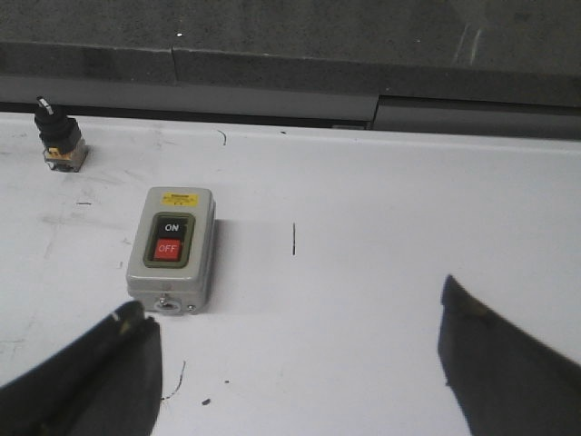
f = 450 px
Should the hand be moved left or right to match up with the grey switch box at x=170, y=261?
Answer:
left
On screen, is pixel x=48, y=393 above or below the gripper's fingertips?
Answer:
below
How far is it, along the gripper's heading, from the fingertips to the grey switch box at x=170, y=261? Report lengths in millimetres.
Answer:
206
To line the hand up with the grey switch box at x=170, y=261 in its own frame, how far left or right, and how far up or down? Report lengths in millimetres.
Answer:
left by 94 / down by 87
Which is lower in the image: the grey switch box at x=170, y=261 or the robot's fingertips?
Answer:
the robot's fingertips
